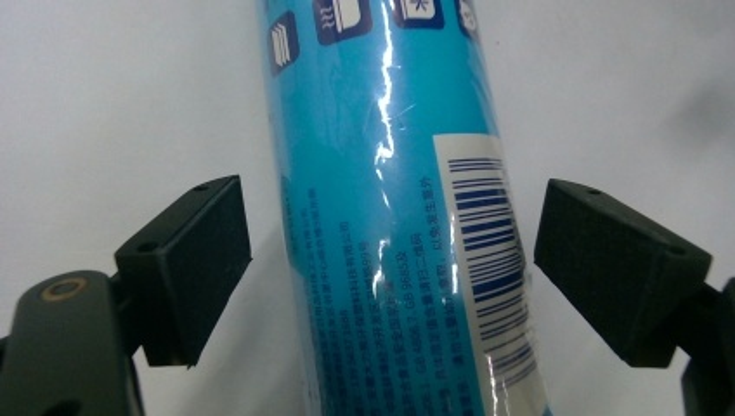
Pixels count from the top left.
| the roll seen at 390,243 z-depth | 7.4 cm |
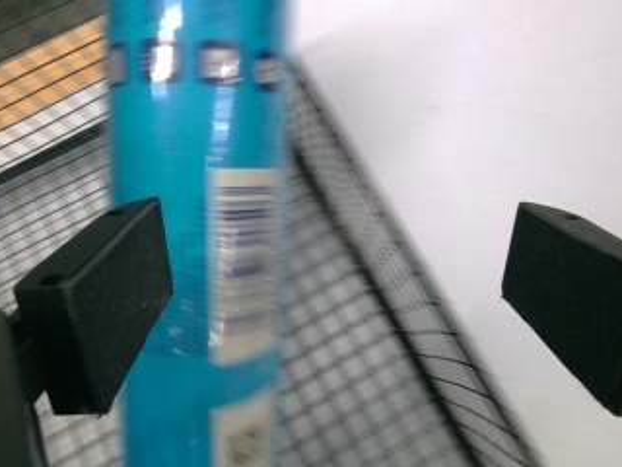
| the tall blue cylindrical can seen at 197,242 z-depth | 12.3 cm |
